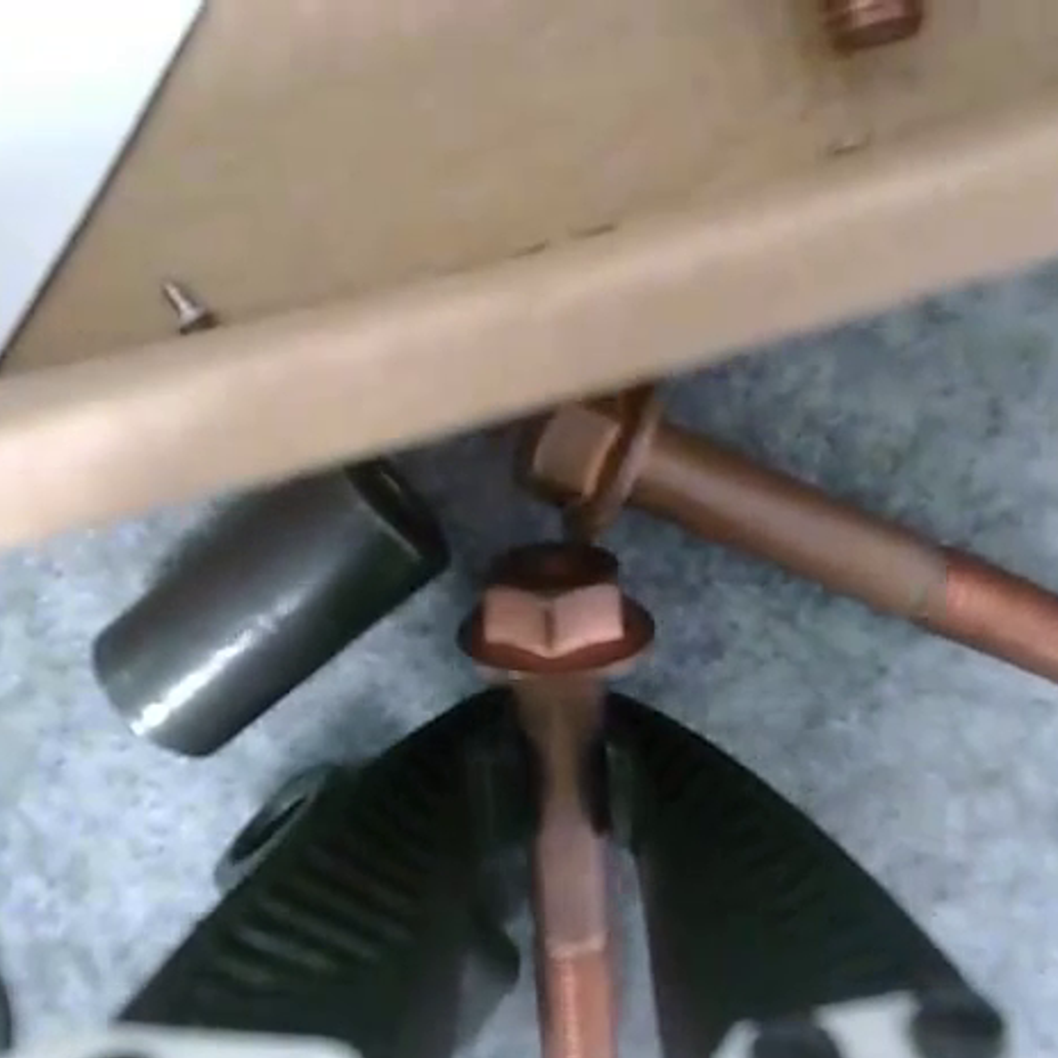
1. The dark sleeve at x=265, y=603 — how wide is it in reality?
1.8 centimetres
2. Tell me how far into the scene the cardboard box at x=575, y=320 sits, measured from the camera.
4.5 centimetres
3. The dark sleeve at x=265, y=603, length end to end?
3.7 centimetres
